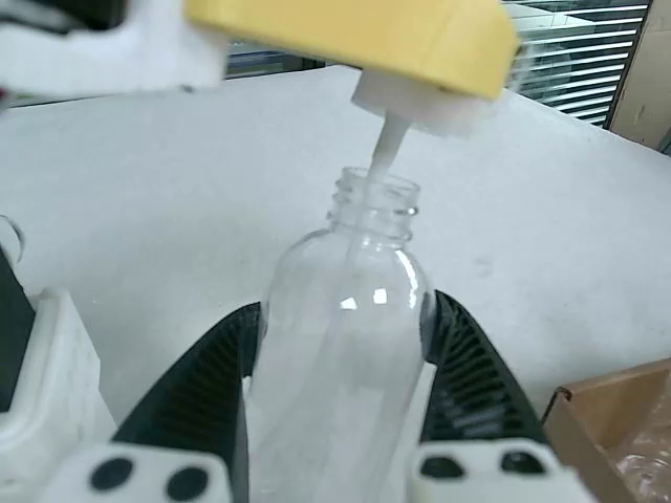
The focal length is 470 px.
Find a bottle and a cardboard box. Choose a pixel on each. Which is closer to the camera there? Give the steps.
Bottle: pixel (348, 309), depth ~ 11.8 cm
Cardboard box: pixel (594, 414), depth ~ 19.0 cm
Comparison: 11.8 < 19.0
Answer: bottle
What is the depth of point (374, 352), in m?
0.120
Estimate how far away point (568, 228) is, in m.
0.364
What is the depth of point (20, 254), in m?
0.294
